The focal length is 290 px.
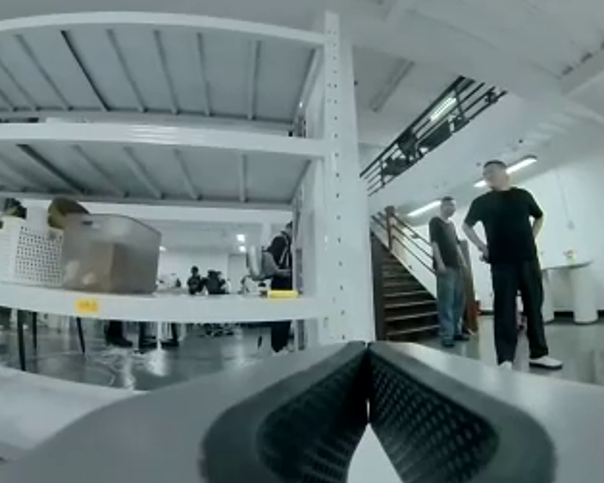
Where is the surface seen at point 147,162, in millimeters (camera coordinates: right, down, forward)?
(-505, -240, 894)

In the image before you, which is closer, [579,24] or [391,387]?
[391,387]

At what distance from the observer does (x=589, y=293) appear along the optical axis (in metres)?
2.347

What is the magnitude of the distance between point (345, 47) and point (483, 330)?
3.495 m

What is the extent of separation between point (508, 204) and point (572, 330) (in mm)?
1918

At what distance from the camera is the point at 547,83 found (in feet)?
6.031

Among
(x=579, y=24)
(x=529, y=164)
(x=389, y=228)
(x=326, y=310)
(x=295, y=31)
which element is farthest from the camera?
(x=389, y=228)

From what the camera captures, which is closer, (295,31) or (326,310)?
(326,310)

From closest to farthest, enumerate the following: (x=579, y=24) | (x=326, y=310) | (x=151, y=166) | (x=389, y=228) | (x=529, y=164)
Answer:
(x=326, y=310)
(x=151, y=166)
(x=579, y=24)
(x=529, y=164)
(x=389, y=228)

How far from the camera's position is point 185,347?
11.382 ft

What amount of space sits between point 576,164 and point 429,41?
278.2cm

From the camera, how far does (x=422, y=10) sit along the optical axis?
1527 millimetres

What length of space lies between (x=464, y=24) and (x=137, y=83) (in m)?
2.153

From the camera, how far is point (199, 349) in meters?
3.379

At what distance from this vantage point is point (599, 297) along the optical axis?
2.326 metres

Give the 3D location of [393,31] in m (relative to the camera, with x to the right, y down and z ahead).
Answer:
(0.552, -1.384, 1.556)

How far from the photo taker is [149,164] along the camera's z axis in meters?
0.909

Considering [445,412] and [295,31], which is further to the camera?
[295,31]

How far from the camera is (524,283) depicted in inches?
64.85

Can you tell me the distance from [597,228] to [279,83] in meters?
3.799

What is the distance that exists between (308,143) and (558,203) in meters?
3.932

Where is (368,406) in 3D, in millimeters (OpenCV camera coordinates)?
(23, 64, 104)

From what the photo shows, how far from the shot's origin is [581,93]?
1839mm
